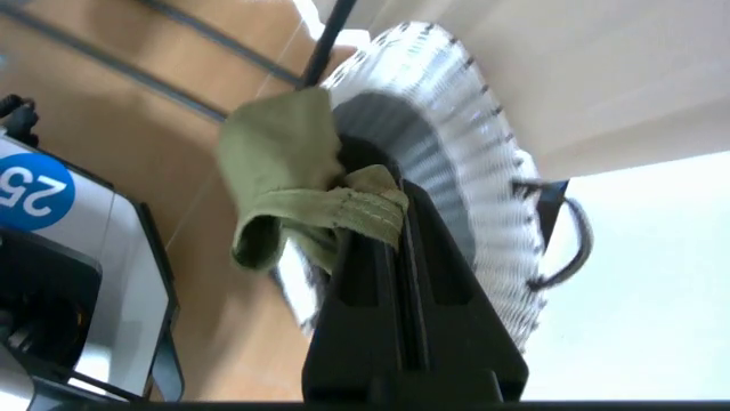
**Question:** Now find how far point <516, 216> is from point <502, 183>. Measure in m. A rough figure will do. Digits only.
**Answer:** 0.05

